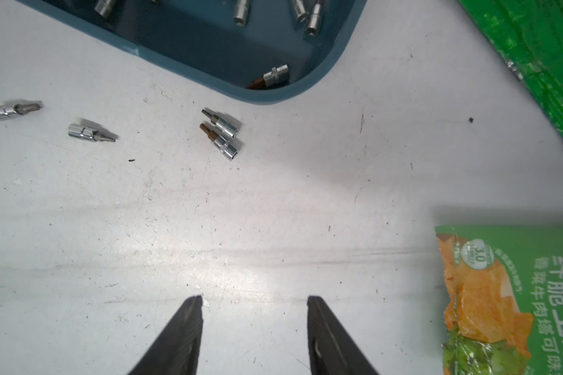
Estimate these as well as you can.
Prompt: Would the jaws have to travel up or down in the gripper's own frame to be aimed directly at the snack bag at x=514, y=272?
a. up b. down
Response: b.

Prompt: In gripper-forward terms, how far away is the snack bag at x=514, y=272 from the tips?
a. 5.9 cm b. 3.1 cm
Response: a.

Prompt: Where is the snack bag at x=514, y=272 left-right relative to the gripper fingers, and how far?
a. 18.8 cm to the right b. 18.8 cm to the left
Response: a.

